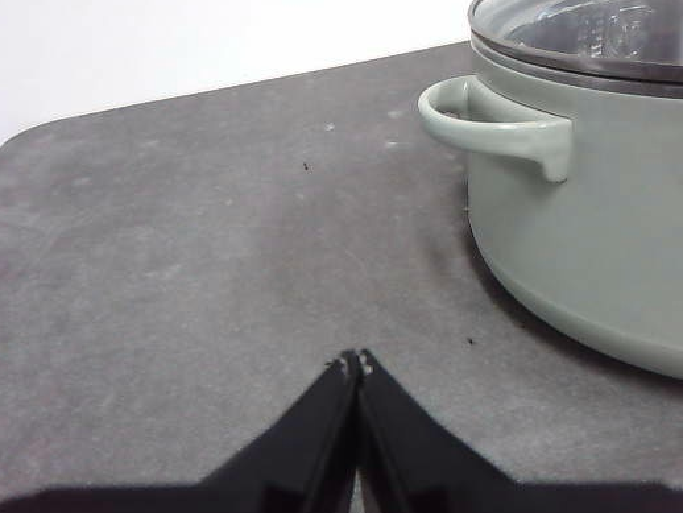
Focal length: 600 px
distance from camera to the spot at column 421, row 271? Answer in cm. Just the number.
35.8

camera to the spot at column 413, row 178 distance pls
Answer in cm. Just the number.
45.8

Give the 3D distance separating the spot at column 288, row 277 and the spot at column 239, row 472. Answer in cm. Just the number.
29.6

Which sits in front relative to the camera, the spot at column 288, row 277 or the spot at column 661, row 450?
spot at column 661, row 450

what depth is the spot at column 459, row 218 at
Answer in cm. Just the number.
39.8

